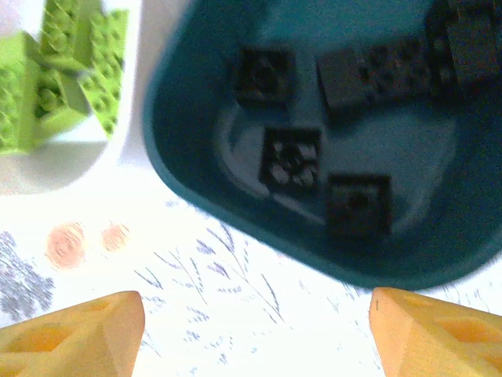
<question>Should a person facing the camera turn right to look at the lime green lego at <65, 43>? Return JSON.</question>
<answer>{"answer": "yes"}</answer>
<question>Suppose a robot must pull the lime green lego at <65, 43>, not push it, so it ends up further off-centre in the image. Which side of the lime green lego at <65, 43> should the gripper hold, left or right? Return JSON.</question>
<answer>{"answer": "left"}</answer>
